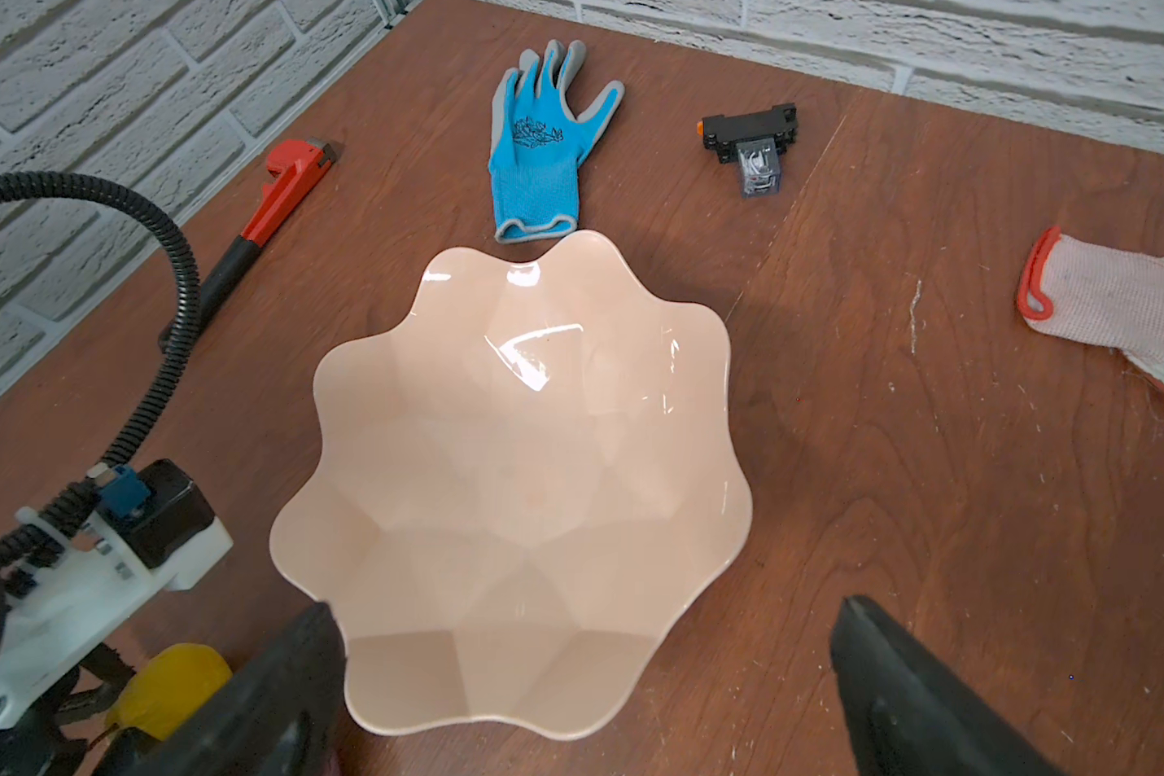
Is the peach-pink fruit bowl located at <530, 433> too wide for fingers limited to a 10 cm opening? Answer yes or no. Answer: yes
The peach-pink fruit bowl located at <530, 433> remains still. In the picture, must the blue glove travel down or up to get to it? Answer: down
